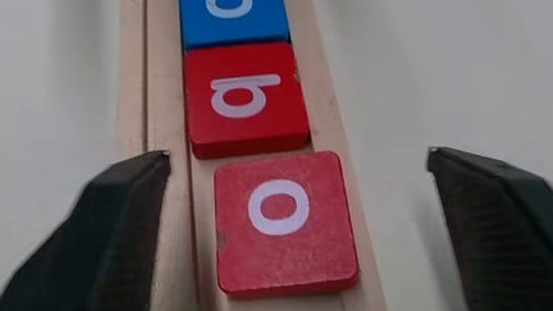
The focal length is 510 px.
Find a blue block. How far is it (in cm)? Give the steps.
Pixel: (233, 4)
Endpoints: (181, 10), (282, 0)
Size in pixels = √((282 − 181)² + (10 − 0)²) = 101 px
Actual size ≈ 3.1 cm
Depth = focal length × actual size / size in pixels = 510 × 3.1 / 101 = 15.7 cm
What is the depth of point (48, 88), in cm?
15.1
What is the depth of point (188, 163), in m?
0.135
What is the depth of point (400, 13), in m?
0.169
